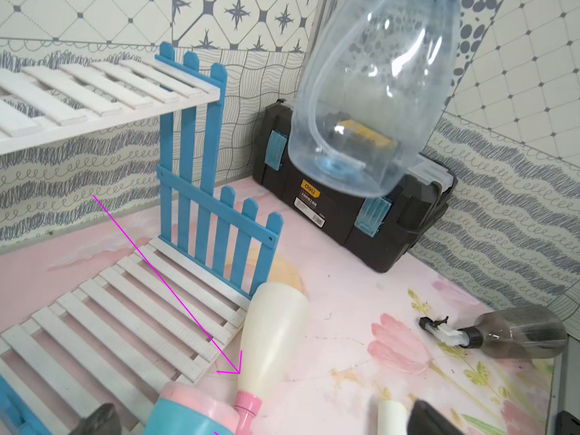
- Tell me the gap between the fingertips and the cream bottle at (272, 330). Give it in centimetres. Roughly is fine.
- About 28 centimetres.
